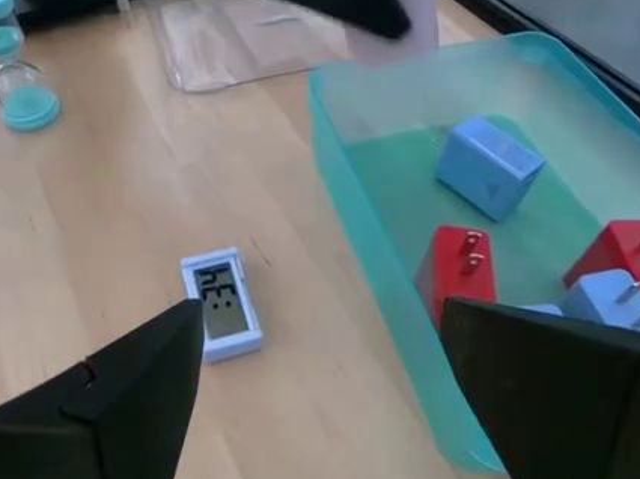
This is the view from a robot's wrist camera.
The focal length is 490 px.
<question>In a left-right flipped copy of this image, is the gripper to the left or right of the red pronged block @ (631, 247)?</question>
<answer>right</answer>
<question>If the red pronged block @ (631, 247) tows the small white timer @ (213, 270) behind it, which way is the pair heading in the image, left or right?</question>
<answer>right</answer>
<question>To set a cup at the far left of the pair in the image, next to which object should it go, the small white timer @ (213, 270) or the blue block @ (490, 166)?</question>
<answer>the small white timer</answer>
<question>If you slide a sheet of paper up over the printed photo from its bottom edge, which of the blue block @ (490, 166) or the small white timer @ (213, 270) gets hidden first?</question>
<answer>the small white timer</answer>
